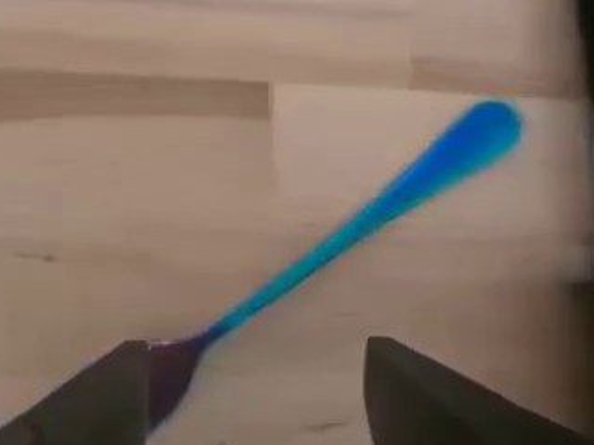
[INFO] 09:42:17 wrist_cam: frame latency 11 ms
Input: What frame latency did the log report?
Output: 11 ms
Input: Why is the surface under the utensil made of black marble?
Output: It isn't; it looks like pale wood.
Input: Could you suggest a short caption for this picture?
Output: Colourful utensil on a wooden surface
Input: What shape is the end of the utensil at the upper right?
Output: Rounded, like a teardrop
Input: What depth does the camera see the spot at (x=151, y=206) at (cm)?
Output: It's roughly 19.8 cm from the lens.
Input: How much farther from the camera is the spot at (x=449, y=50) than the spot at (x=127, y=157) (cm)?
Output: 4.6 cm farther.
